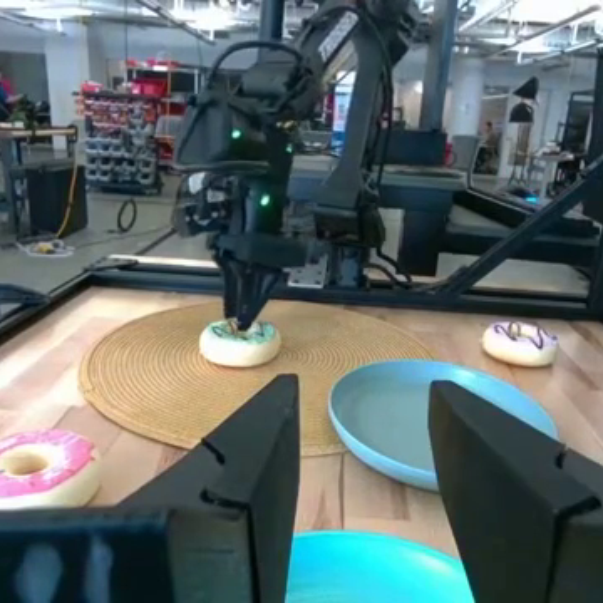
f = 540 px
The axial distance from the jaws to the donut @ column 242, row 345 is 39.7 cm.
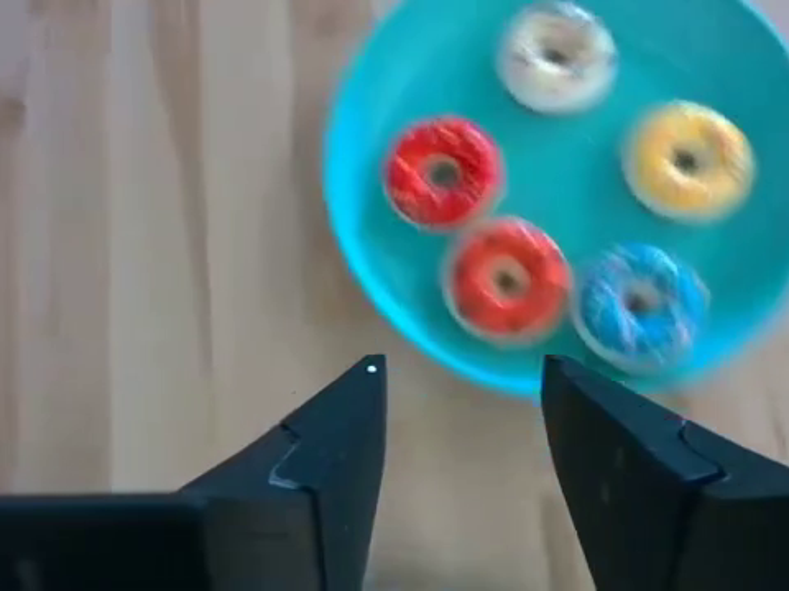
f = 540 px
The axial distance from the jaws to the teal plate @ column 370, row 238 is 12.9 cm.
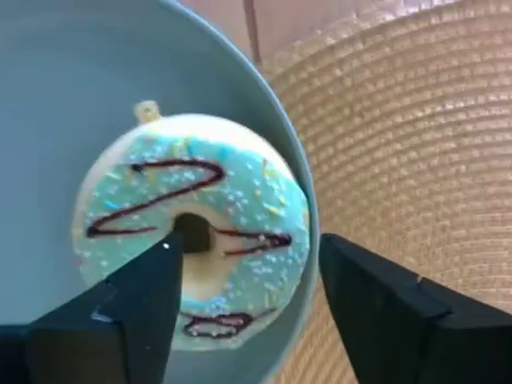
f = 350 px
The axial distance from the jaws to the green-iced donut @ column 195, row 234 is 1.2 cm.
